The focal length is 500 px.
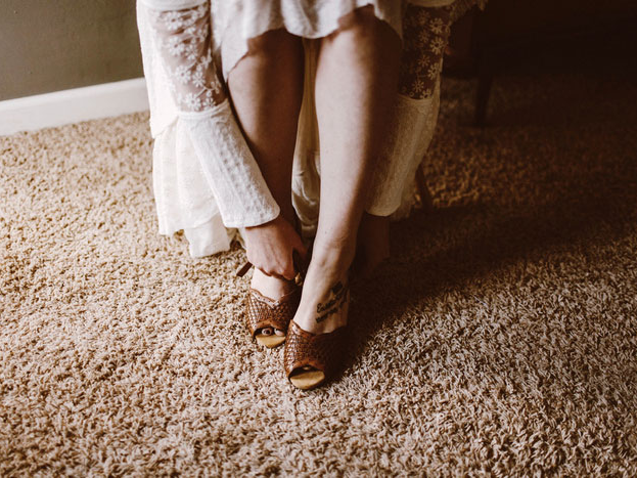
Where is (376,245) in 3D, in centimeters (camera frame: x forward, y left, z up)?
(88, -10, -1)

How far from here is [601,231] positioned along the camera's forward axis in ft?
3.43

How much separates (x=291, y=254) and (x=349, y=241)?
96 millimetres

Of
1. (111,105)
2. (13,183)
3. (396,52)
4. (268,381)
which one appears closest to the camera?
(396,52)

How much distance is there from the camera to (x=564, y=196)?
44.6 inches

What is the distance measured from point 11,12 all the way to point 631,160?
1517mm

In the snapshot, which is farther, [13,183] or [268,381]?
[13,183]

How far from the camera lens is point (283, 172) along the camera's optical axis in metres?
0.76

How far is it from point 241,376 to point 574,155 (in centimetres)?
98

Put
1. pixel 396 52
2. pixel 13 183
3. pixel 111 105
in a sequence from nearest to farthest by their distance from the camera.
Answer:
pixel 396 52, pixel 13 183, pixel 111 105

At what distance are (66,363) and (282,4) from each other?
62 centimetres

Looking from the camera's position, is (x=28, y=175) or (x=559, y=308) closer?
(x=559, y=308)

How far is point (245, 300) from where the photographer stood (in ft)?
2.91

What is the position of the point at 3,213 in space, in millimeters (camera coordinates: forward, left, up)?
(1045, 671, 54)

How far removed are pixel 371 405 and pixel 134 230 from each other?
0.60m

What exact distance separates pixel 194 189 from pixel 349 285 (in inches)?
12.9

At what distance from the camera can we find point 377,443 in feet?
2.29

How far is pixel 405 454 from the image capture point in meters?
0.69

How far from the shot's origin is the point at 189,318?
33.8 inches

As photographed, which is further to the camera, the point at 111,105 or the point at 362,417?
the point at 111,105

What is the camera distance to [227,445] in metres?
0.69

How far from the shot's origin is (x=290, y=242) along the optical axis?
2.58ft

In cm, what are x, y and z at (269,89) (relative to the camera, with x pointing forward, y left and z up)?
(67, 7, 20)
